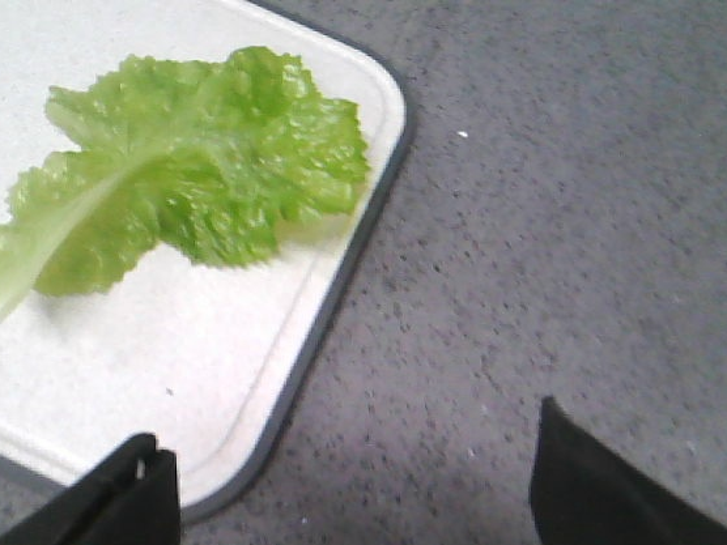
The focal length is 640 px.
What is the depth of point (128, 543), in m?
0.09
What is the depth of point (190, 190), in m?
0.26
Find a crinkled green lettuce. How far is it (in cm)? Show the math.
Position in the image: (203, 153)
Edges: (10, 200), (357, 122)
Apparent span = sqrt((357 - 10)^2 + (200 - 122)^2) = 356 px
True span ≈ 13.7 cm
Distance = focal length * true span / apparent span = 640 * 13.7 / 356 = 24.6 cm
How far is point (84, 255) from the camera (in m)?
0.24
